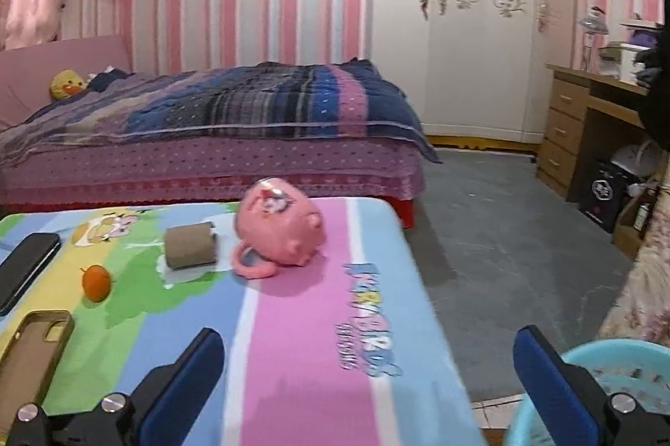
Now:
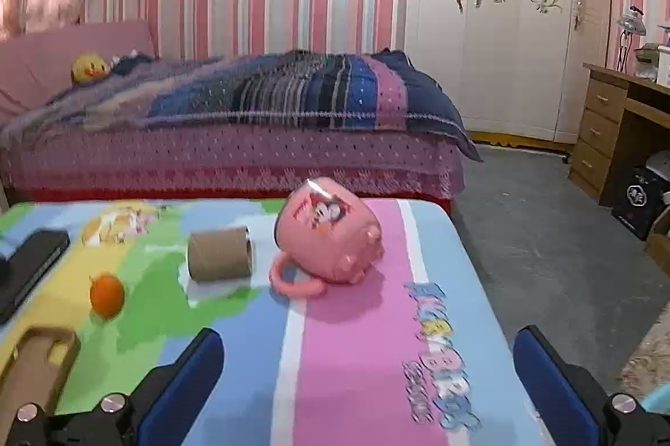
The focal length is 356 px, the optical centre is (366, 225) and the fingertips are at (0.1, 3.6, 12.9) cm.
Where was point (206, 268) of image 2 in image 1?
[180, 257]
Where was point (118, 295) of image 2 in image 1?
[105, 282]
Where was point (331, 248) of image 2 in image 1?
[279, 234]
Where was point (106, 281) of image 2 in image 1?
[95, 271]
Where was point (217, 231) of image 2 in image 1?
[188, 226]
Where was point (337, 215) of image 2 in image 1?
[283, 206]
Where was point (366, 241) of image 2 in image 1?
[308, 228]
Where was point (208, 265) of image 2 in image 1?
[181, 254]
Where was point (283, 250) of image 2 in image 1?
[242, 240]
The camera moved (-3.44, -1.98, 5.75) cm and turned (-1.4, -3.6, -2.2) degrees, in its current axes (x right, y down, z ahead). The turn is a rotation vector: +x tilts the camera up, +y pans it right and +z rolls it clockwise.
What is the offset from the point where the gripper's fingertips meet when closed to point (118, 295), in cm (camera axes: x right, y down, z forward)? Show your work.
In image 1: (105, 282)
Lens distortion: too large to triangulate
Depth ~ 25.1 cm
Right of the camera ~ -21.7 cm
Down from the camera ~ 6.2 cm
Offset = (right, down, depth) - fingertips = (-21.7, 6.2, 25.1) - (0.1, 3.6, 12.9) = (-21.8, 2.6, 12.2) cm
Between the fingers? no
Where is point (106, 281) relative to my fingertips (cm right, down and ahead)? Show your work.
In image 1: (95, 271)
Lens distortion: too large to triangulate
Depth ~ 24.9 cm
Right of the camera ~ -22.9 cm
Down from the camera ~ 5.0 cm
Offset = (right, down, depth) - fingertips = (-22.9, 5.0, 24.9) - (0.1, 3.6, 12.9) = (-23.0, 1.4, 12.0) cm
Between the fingers? no
